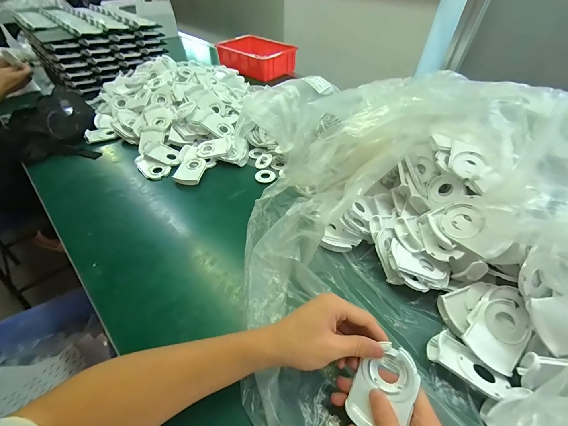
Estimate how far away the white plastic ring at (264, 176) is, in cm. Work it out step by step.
Edge pixels: (254, 176), (276, 176)
Real size ≈ 4.8 cm
Size in pixels = 276 - 254 = 22 px
Focal length ≈ 260 px
Depth = focal length × real size / size in pixels = 260 × 4.8 / 22 = 56.7 cm
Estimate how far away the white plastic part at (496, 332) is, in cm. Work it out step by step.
Edge pixels: (513, 301), (483, 361)
Real size ≈ 8.2 cm
Size in pixels = √((513 - 483)² + (361 - 301)²) = 67 px
Depth = focal length × real size / size in pixels = 260 × 8.2 / 67 = 31.8 cm
